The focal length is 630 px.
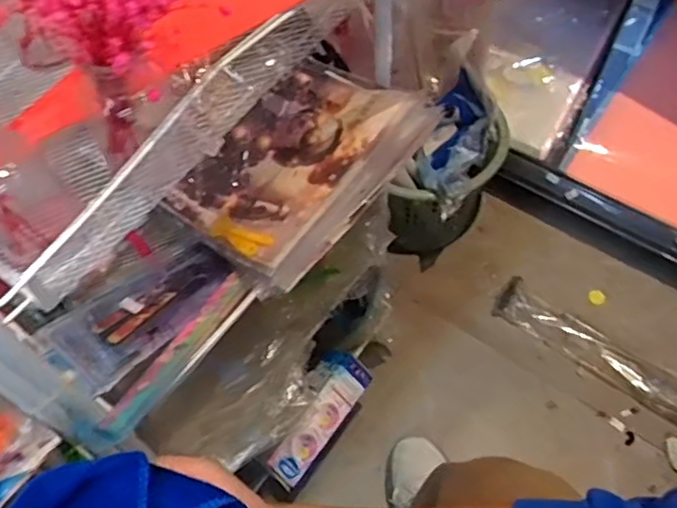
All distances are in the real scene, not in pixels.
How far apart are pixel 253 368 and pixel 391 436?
45.1 centimetres

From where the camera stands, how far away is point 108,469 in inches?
14.60

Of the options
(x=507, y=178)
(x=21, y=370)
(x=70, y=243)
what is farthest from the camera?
(x=507, y=178)

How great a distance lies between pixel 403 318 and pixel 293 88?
1.834 feet

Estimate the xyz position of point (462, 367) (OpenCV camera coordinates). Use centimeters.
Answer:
(21.0, 19.3, 107.5)

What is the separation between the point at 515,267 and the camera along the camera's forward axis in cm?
129.4

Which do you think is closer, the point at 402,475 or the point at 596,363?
the point at 402,475

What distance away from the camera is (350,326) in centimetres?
98.2

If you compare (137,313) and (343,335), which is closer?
(137,313)

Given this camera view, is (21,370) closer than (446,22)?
Yes

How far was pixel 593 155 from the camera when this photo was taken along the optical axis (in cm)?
110.3

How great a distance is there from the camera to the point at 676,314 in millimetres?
1077

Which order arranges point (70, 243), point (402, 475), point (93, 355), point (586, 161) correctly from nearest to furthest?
point (70, 243)
point (93, 355)
point (402, 475)
point (586, 161)

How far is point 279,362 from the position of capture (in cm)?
67.8

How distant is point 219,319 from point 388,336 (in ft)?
1.890

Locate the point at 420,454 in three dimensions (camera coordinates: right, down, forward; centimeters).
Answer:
(11.9, 29.0, 91.5)

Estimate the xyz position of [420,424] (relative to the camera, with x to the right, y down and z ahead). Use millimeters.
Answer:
(137, 283, 1051)

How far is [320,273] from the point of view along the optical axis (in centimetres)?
76.7

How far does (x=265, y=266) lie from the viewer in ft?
1.855

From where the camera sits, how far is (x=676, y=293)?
41.66 inches

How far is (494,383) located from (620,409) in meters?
0.193

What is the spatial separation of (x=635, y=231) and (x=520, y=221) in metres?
0.251

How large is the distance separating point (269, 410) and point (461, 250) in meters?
0.620
